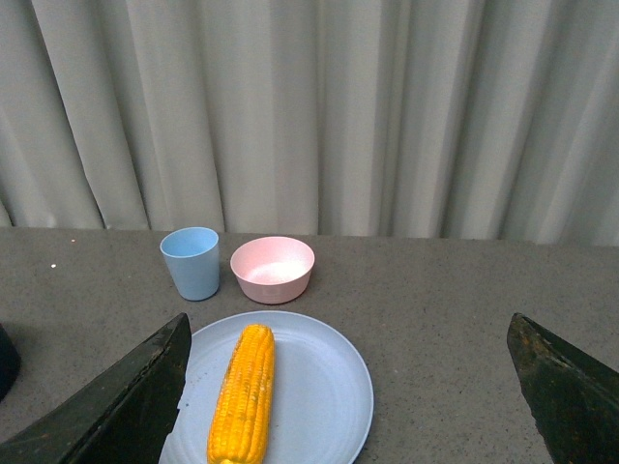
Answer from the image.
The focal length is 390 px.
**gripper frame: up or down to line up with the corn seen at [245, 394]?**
Down.

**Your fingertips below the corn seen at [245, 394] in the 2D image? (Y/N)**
N.

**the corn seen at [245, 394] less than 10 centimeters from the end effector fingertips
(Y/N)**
N.

